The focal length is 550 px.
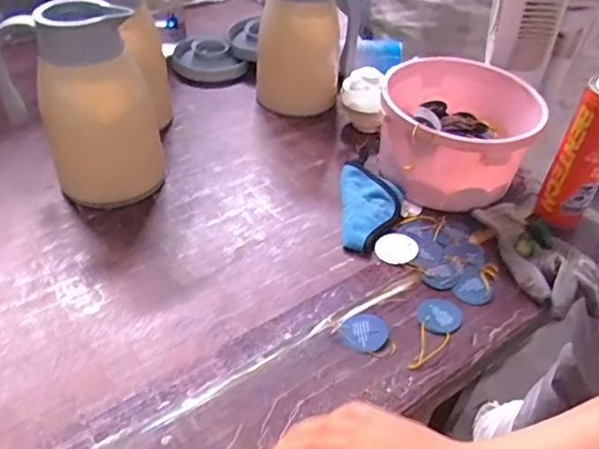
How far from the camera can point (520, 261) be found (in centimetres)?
67.3

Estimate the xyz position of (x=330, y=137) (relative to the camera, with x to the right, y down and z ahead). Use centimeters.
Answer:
(5.0, -13.9, 88.1)

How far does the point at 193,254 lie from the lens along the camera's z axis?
68.9 centimetres

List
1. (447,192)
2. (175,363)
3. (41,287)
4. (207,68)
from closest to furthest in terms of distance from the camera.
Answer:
(175,363) → (41,287) → (447,192) → (207,68)

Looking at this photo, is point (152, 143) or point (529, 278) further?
point (152, 143)

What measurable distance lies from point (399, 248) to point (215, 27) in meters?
0.71

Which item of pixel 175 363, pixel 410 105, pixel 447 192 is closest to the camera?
pixel 175 363

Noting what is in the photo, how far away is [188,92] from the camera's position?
97.0cm

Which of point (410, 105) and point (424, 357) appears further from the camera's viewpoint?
point (410, 105)

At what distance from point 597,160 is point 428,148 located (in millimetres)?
207

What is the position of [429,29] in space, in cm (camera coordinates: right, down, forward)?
(34.7, -52.0, 146.6)

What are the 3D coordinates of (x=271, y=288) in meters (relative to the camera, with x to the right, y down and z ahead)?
(-0.033, 0.077, 0.660)

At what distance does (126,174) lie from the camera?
0.74 meters

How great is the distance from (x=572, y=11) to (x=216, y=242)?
0.68m

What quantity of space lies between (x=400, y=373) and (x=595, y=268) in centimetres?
29.4

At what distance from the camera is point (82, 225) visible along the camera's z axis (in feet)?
2.37

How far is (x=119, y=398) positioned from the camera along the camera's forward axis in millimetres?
542

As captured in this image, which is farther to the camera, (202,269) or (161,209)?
(161,209)

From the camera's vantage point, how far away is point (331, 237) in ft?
2.40

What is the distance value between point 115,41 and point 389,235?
40.9cm

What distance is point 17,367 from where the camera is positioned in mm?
563

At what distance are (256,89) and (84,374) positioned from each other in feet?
1.83

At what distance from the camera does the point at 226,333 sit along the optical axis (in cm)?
61.0
